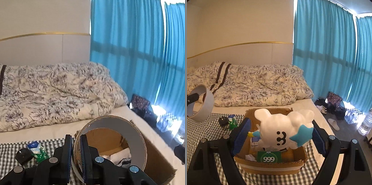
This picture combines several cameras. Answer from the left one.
Is the wide grey-lined tape roll located at (134, 130) or is the rumpled floral duvet located at (35, 97) the farther one from the camera? -> the rumpled floral duvet
Let me know the depth of the open cardboard box located at (158, 159). -> 0.268 m
What's the z-distance of the green-blue packet located at (37, 149) from the camera? -> 0.382 m
Which one is farther, camera-wise: the spot at pixel (158, 137) or the spot at pixel (49, 21)? -> the spot at pixel (49, 21)
how far between the green-blue packet located at (37, 149) and the wide grey-lined tape roll located at (134, 130) -> 0.411 m
What distance separates the spot at pixel (75, 78) from the camera? -> 0.825 m
